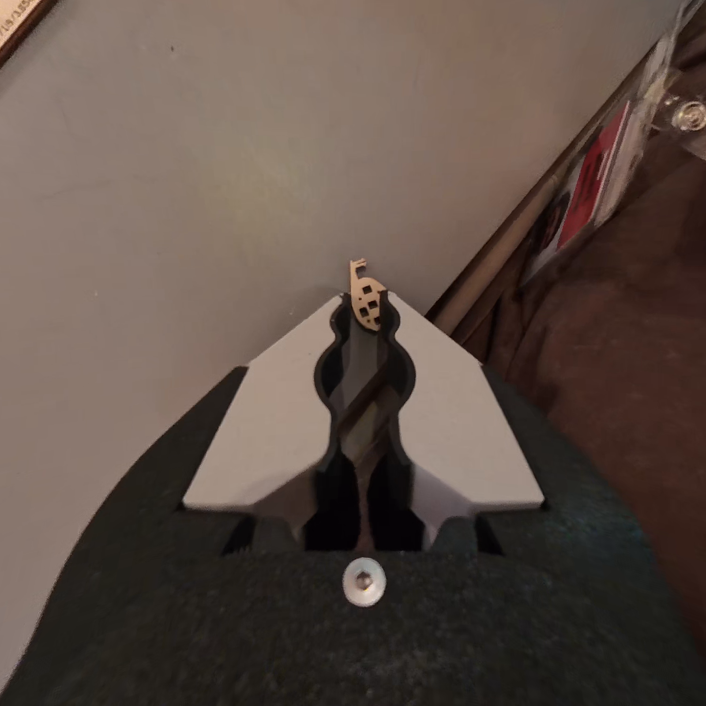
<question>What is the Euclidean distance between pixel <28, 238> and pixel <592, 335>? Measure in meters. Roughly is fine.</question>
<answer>roughly 0.23m</answer>
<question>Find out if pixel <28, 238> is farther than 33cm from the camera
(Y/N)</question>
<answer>N.</answer>
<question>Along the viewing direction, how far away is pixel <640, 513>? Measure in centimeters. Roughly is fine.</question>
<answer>Pixel <640, 513> sits about 12cm away.</answer>
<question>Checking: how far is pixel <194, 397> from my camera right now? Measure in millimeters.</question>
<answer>It's 146mm away.</answer>
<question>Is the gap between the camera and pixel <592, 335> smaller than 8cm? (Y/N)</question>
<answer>N.</answer>
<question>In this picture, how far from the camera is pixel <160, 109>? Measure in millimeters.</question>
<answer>About 143mm.</answer>
